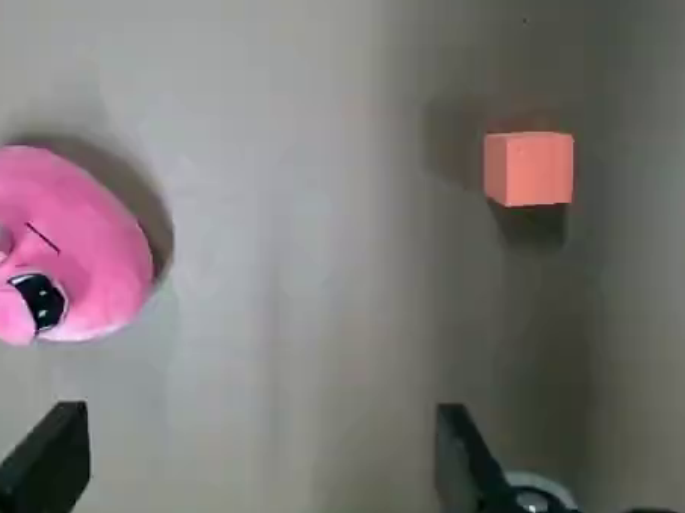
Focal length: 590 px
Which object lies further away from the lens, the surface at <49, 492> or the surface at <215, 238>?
My answer is the surface at <215, 238>.
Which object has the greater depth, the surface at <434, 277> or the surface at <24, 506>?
The surface at <434, 277> is deeper.
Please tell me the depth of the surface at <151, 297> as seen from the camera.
59.8cm, roughly.
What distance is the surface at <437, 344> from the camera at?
Maybe 63.9cm.
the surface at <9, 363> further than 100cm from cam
nope
